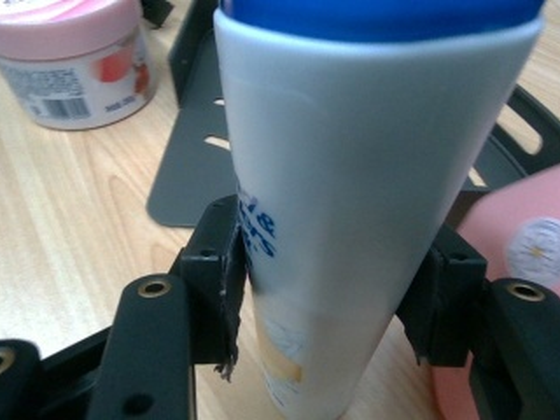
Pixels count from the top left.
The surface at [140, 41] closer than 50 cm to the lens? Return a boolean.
true
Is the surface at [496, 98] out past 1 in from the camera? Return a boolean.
true
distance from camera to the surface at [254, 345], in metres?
Approximately 0.163 m.
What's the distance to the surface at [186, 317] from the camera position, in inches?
2.4 in.
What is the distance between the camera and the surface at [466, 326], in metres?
Roughly 0.077 m from the viewpoint.
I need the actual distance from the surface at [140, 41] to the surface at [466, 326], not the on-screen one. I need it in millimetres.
Looks like 244 mm.
